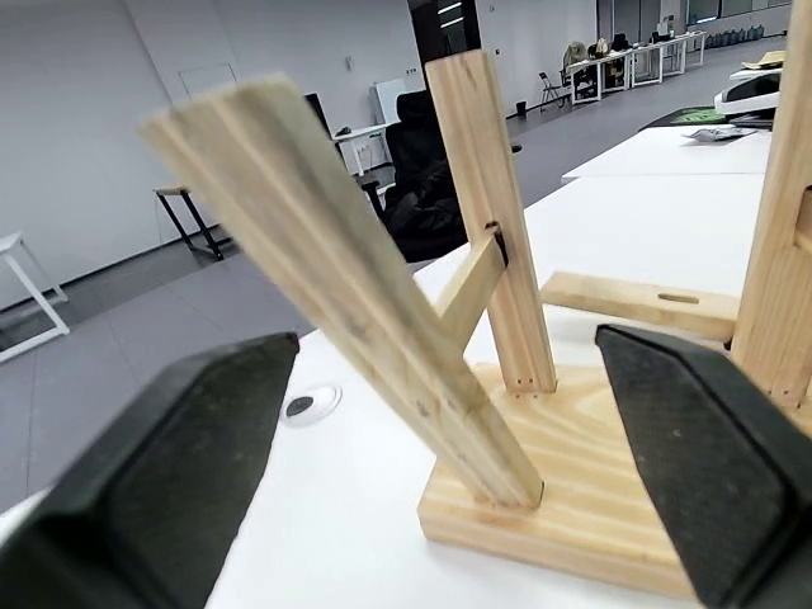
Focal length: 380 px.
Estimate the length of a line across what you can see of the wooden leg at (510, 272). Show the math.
Actual span: about 20.6 cm
Edges: (456, 56), (540, 390)
Span in the image = sqrt((540 - 456)^2 + (390 - 56)^2) = 344 px
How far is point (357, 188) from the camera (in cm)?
10.6
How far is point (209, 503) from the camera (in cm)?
6.3
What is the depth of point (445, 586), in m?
0.209
